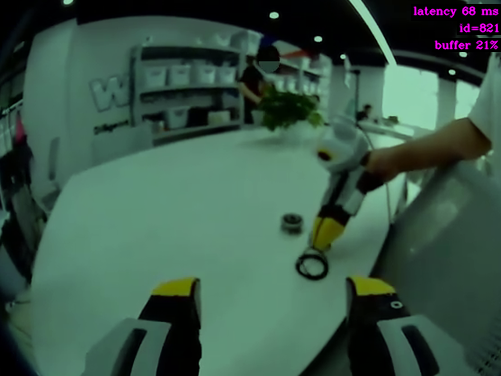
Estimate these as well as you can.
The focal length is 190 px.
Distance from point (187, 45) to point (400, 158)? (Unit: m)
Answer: Roughly 2.429 m.
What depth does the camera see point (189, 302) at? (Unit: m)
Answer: Roughly 0.081 m.
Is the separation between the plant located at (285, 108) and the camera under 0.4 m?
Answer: Nope.
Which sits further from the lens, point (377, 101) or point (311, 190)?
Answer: Point (377, 101).
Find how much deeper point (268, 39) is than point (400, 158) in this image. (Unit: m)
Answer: Roughly 2.689 m.
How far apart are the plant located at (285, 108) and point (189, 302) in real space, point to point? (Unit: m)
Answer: Roughly 0.924 m.
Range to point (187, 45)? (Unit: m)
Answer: Roughly 1.719 m.
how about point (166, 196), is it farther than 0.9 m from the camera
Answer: Nope.
